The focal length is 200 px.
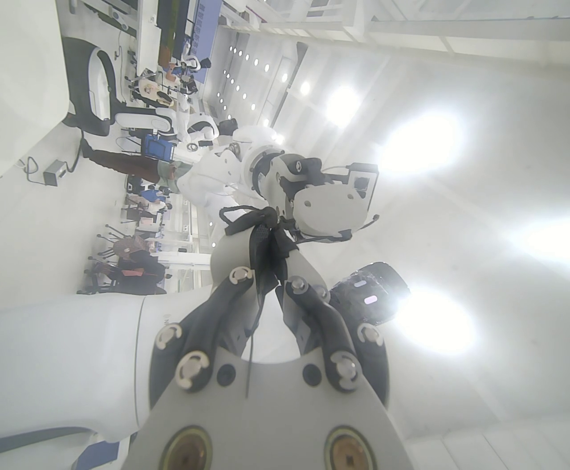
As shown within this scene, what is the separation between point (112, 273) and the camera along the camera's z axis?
3399mm

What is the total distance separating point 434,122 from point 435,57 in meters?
1.28

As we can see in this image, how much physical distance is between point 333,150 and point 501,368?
587.7 cm

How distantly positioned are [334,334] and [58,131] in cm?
280.3

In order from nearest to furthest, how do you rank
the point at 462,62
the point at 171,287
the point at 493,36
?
the point at 493,36 → the point at 462,62 → the point at 171,287

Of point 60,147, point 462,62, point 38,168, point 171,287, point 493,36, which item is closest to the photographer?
point 38,168

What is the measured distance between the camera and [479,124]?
368.9cm

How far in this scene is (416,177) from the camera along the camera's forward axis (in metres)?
4.62

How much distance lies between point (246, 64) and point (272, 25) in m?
1.82

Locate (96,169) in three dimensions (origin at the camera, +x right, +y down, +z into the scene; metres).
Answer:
(-2.700, -0.969, 3.025)

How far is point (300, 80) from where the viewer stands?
6473mm

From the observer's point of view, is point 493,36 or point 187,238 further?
point 187,238

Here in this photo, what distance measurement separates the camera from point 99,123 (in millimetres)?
1811

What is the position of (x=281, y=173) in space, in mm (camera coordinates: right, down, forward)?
(7, -60, 199)

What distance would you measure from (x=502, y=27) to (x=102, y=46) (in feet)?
18.08

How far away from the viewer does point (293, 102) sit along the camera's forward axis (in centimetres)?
663.5

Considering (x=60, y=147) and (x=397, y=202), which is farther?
(x=397, y=202)

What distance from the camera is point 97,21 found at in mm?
2191

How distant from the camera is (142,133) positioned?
4199 mm

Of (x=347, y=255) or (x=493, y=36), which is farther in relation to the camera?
(x=347, y=255)

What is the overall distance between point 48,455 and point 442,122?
6041mm

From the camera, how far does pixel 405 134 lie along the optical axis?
15.448ft

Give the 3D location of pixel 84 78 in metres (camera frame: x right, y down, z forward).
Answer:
(-1.494, -1.226, 1.567)
